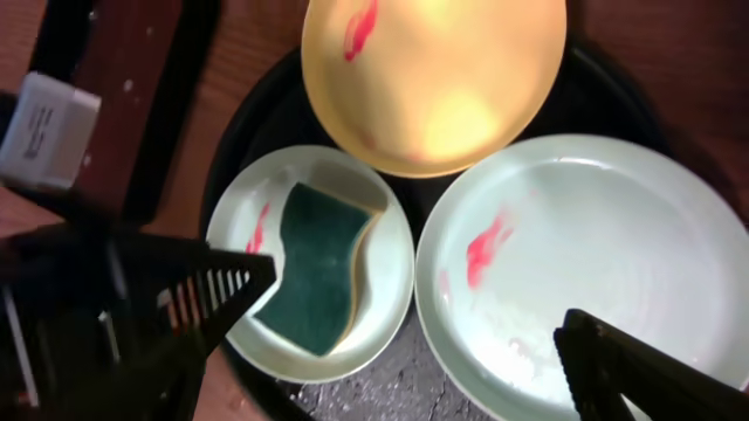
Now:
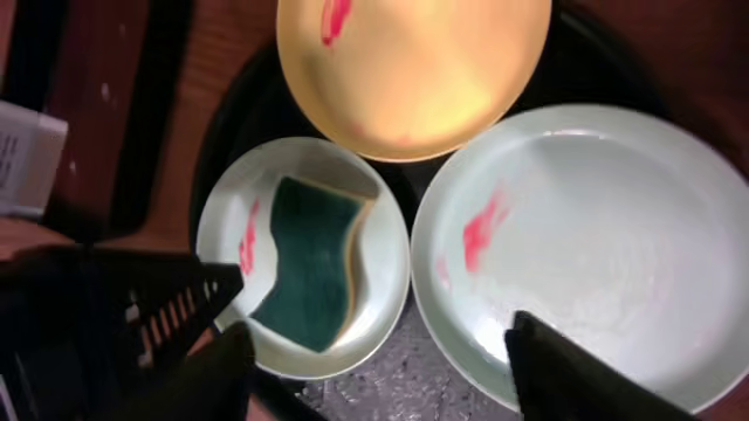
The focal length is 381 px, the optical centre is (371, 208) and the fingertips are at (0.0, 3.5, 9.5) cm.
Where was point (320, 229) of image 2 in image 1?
[328, 237]
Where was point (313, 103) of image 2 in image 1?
[330, 113]
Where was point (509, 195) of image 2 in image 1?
[514, 216]
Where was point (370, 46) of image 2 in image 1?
[389, 64]
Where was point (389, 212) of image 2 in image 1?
[397, 224]
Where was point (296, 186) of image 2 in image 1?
[308, 193]
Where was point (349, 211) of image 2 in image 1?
[358, 221]
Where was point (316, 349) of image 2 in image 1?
[316, 353]
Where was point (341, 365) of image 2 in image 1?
[338, 370]
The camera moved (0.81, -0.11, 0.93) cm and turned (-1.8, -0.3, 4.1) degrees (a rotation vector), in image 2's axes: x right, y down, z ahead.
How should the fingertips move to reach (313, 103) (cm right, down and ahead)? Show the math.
In image 1: (330, 113)
Lens distortion: small
Without the rotation = (330, 113) rotated by (1.8, 0.3, -4.1) degrees = (325, 103)
Disparity in x = 325 - 313 = 12 px
Pixels from centre = 325 - 371 = -46 px
Depth = (focal length * move right - pixels from centre * move ahead) / disparity = (381 * 0.81 - (-46) * 0.93) / 12 = (308.61 - (-42.78)) / 12 = 351.39 / 12 = 29.3 cm
Right of the camera = (x - centre x) * depth / focal length = (313 - 371) * 29.3 / 381 = -4.5 cm
Down from the camera = (y - centre y) * depth / focal length = (103 - 208) * 29.3 / 381 = -8.1 cm
From the fingertips = (right, down, depth) - fingertips = (-4.5, -8.1, 29.3) - (0.0, 3.5, 9.5) = (-4.5, -11.6, 19.8) cm
Between the fingers? no
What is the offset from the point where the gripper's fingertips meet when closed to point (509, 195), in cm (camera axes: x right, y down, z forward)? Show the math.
In image 1: (514, 216)
Lens distortion: small
Without the rotation = (514, 216) rotated by (1.8, 0.3, -4.1) degrees = (516, 194)
Disparity in x = 516 - 509 = 7 px, too small to triangulate
Depth ≈ 25.1 cm
Right of the camera = (x - centre x) * depth / focal length = (509 - 371) * 25.1 / 381 = 9.1 cm
Down from the camera = (y - centre y) * depth / focal length = (195 - 208) * 25.1 / 381 = -0.9 cm
From the fingertips = (right, down, depth) - fingertips = (9.1, -0.9, 25.1) - (0.0, 3.5, 9.5) = (9.1, -4.4, 15.6) cm
Between the fingers? no
